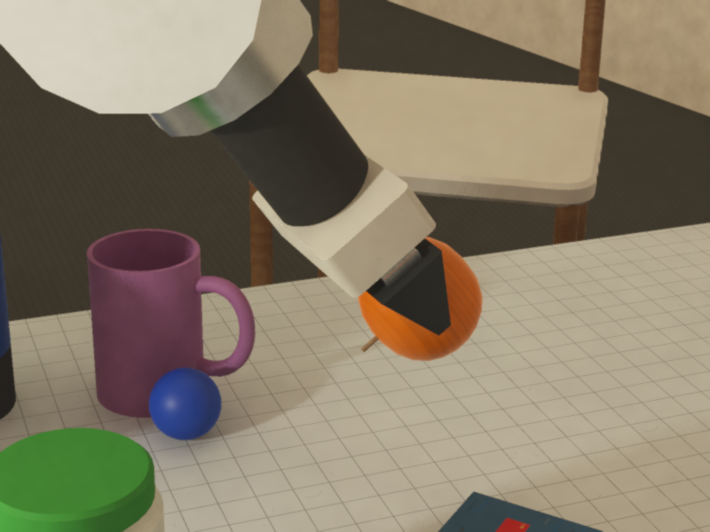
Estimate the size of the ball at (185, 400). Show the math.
Physical size ≈ 4.2 cm
Edge pixels: (185, 368), (185, 440)
Size in the image = 440 − 368 = 72 px
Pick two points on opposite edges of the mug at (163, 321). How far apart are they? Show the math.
Physical size ≈ 9.7 cm
Edge pixels: (92, 326), (253, 315)
Size in the image = √((253 − 92)² + (326 − 315)²) = 161 px
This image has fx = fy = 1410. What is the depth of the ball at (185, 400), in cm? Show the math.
Distance = focal length × physical size ÷ size in the image = 1410 × 4.2 ÷ 72 = 82.2 cm
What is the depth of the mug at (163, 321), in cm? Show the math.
Distance = focal length × physical size ÷ size in the image = 1410 × 9.7 ÷ 161 = 85.0 cm
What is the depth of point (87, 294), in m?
2.435
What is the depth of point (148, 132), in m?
3.238
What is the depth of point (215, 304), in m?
1.008
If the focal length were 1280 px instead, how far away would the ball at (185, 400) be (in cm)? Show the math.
Distance = focal length × physical size ÷ size in the image = 1280 × 4.2 ÷ 72 = 74.7 cm
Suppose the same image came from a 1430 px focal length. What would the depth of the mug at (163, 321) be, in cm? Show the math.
Distance = focal length × physical size ÷ size in the image = 1430 × 9.7 ÷ 161 = 86.2 cm
